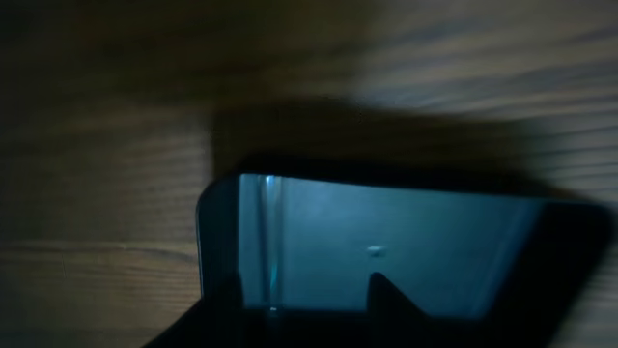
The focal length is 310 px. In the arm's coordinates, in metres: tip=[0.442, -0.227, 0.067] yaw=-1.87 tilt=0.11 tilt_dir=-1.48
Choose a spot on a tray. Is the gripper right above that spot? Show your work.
Tray: pixel (386, 243)
Where the gripper would land: (298, 185)
Error right in the picture ≈ 0.051 m
Error up in the picture ≈ -0.040 m
Picture right, in the arm's axes = (cos(yaw), sin(yaw)) = (cos(-1.87), sin(-1.87)) = (-0.295, -0.956)
Picture up, in the arm's axes = (-sin(yaw), cos(yaw)) = (0.956, -0.295)
Move = error right × picture right + error up × picture up = 0.051 × (-0.295, -0.956) + (-0.040) × (0.956, -0.295) = (-0.053, -0.037) m
New position = tip + move = (0.442, -0.227) + (-0.053, -0.037) = (0.389, -0.264) m
Length of the move = √((-0.053)² + (-0.037)²) = 0.065 m
Lined up (within 0.02 m)? 0.065 ≥ 0.02, so no
